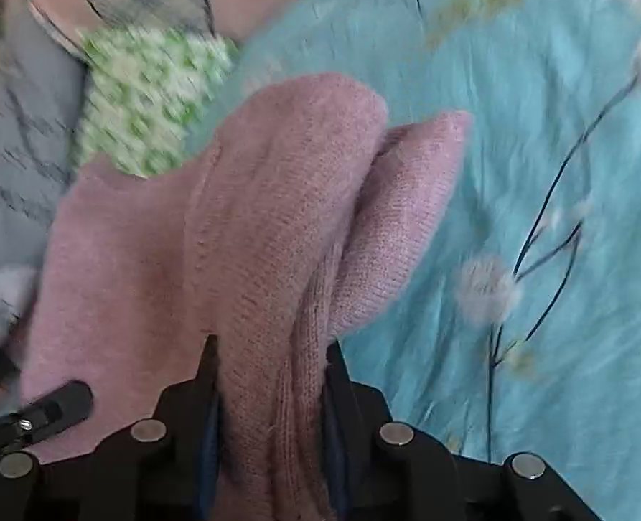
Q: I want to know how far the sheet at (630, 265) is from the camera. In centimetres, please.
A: About 13.5 centimetres.
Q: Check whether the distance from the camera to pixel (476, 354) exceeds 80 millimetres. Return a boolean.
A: true
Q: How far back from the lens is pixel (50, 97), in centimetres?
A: The depth is 55.2 centimetres.
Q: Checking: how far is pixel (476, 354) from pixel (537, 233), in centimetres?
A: 5.5 centimetres or so.
